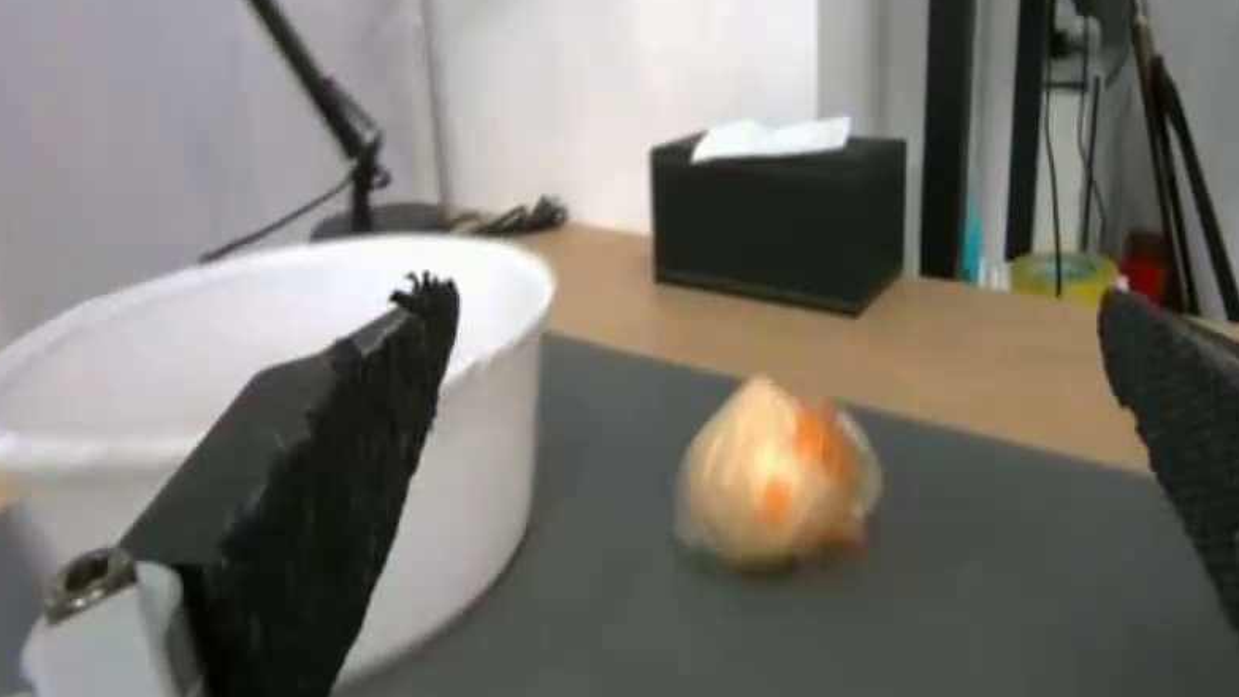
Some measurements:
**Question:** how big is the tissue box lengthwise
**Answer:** 22.3 centimeters

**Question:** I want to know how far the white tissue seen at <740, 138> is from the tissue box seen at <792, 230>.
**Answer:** 7.9 centimeters

